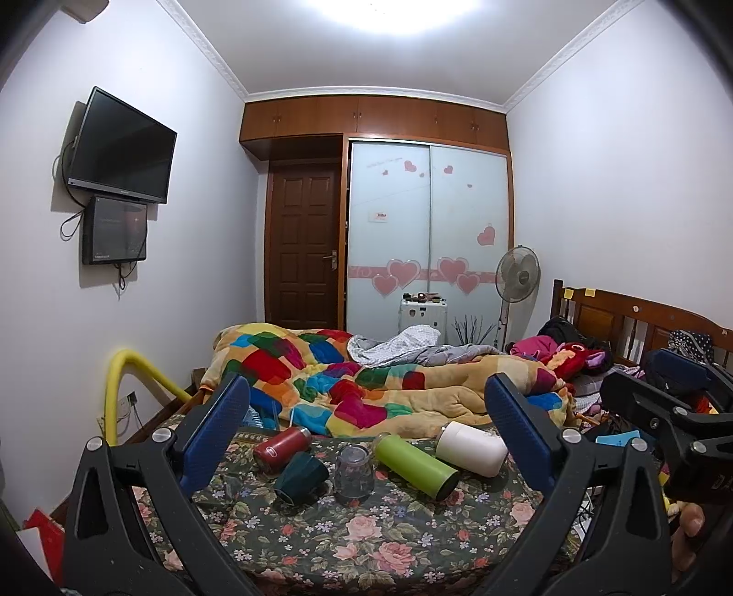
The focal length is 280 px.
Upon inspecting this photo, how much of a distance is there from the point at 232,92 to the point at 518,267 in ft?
8.980

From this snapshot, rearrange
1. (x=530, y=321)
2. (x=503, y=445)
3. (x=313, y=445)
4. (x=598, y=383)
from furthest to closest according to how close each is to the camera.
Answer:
(x=530, y=321) → (x=598, y=383) → (x=313, y=445) → (x=503, y=445)

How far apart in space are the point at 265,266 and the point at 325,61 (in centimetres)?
213.4

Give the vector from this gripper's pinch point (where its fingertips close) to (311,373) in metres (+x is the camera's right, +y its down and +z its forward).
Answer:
(-0.220, 0.277, 0.952)

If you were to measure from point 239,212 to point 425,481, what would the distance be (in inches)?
103.89

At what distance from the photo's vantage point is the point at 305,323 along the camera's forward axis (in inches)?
118.18

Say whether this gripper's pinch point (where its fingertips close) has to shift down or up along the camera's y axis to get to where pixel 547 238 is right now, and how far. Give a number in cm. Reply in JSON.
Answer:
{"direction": "up", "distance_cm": 44.9}

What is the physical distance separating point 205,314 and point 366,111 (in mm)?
2149

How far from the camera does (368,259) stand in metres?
2.350

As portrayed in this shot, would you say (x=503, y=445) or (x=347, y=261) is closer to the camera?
(x=503, y=445)

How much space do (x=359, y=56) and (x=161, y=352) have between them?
95.49 inches

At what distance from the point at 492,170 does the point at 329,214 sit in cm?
168.8

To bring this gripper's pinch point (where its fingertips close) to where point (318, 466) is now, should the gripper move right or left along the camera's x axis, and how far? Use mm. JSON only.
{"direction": "left", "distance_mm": 81}

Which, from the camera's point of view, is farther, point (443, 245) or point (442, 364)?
point (443, 245)

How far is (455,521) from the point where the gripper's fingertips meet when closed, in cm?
40.9

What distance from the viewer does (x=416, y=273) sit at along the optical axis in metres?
2.352

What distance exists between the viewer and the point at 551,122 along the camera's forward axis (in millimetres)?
1413

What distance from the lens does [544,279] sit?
1787 millimetres

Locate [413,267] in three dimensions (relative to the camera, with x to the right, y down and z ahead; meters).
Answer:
(0.392, -0.229, 2.348)

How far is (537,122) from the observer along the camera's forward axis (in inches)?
63.08

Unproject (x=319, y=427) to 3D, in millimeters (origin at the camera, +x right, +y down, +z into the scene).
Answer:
(-135, 375, 733)

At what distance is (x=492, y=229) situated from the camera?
7.481 feet

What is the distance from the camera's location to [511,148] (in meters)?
2.140

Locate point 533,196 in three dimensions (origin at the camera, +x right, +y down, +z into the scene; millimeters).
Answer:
(1335, -793, 1883)

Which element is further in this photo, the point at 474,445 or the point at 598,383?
the point at 598,383

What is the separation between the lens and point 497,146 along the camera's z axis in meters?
2.152

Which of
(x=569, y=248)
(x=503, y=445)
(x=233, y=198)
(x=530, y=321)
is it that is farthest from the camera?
(x=233, y=198)
